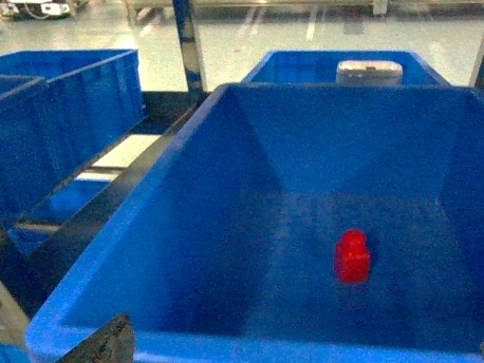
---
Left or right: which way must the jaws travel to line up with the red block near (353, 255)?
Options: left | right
right
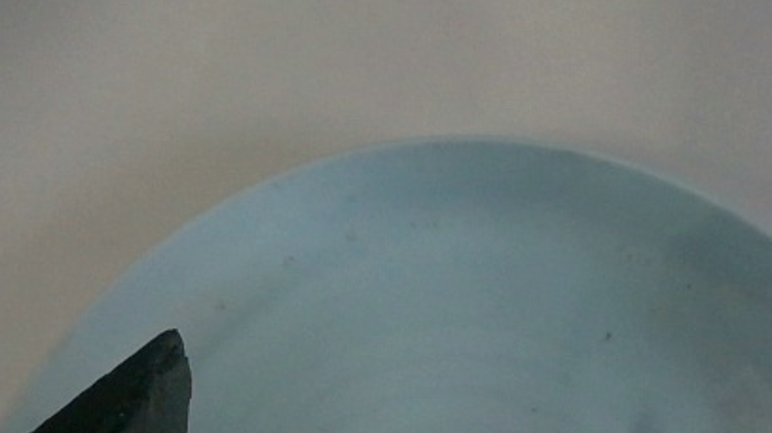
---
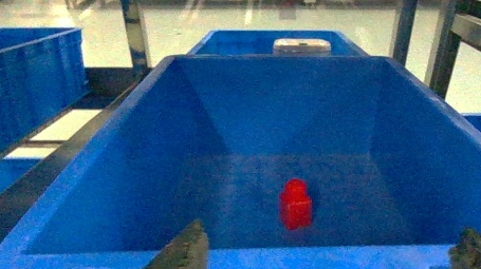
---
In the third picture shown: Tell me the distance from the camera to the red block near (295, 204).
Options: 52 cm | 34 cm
52 cm
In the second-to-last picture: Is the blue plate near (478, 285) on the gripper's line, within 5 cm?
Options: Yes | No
Yes
